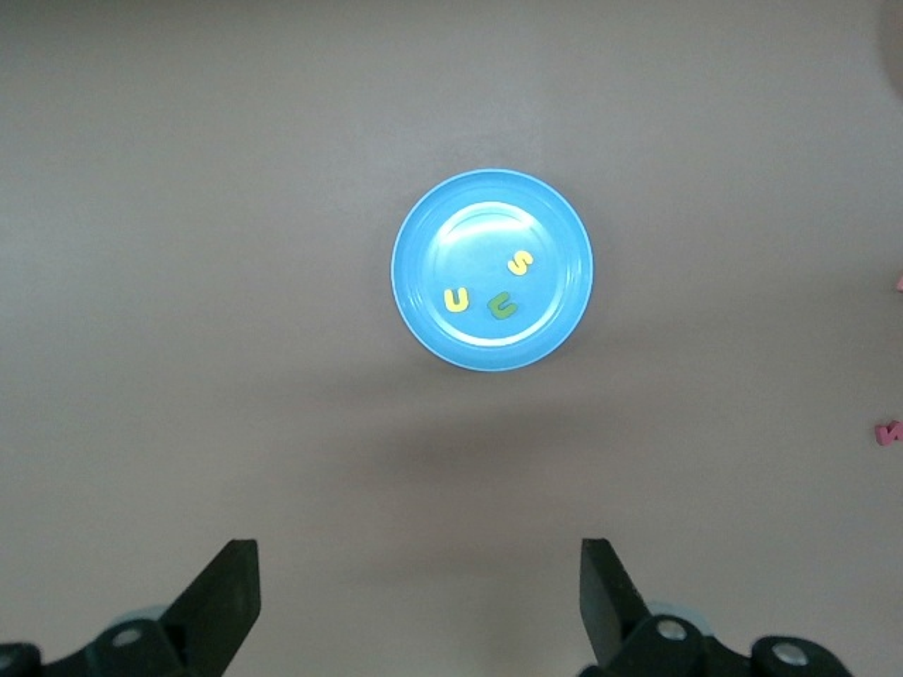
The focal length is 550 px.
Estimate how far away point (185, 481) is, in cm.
60.4
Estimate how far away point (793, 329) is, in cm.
56.5
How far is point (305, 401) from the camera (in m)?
0.59
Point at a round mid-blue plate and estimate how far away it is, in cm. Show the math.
Location: (494, 254)
Edges: (491, 169), (491, 370)
Apparent span = 370 - 169 = 201 px
Physical span: about 19.6 cm
Depth = focal length * physical span / apparent span = 550 * 19.6 / 201 = 53.6 cm
